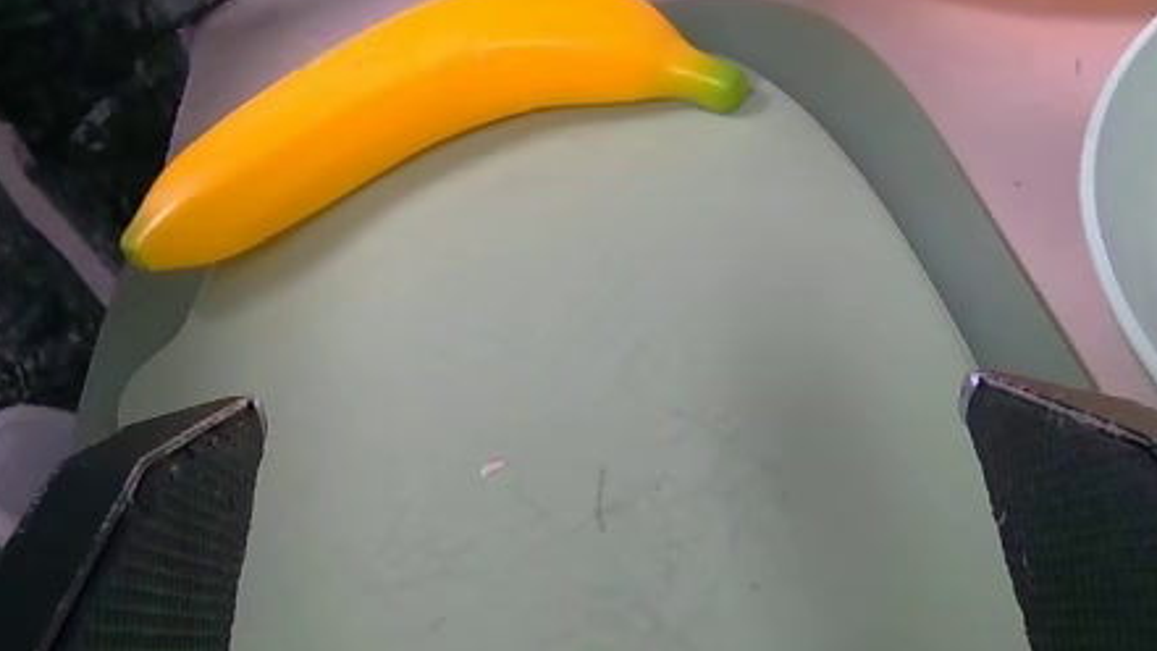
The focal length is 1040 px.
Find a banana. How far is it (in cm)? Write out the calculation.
Location: (491, 51)
Edges: (158, 179), (671, 28)
Size in pixels = √((671 - 158)² + (179 - 28)²) = 535 px
Actual size ≈ 13.2 cm
Depth = focal length · actual size / size in pixels = 1040 · 13.2 / 535 = 25.7 cm
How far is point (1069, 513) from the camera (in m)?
0.083
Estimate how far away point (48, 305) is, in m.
0.730
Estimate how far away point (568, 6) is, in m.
0.256
